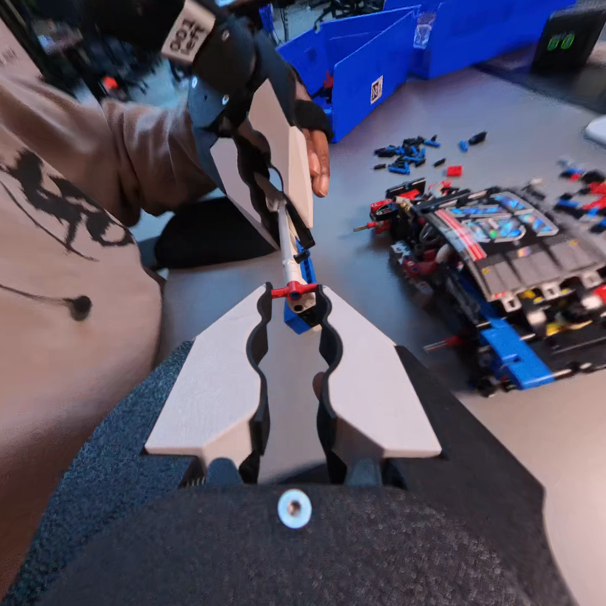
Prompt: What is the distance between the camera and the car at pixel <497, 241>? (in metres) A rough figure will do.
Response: 0.19 meters

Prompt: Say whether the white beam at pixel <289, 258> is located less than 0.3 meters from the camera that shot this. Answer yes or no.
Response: yes

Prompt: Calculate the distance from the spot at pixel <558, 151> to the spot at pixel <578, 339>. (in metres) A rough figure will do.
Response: 0.31 meters

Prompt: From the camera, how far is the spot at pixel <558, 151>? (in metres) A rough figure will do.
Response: 0.34 meters

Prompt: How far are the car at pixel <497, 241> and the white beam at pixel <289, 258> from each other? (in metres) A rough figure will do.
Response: 0.14 meters

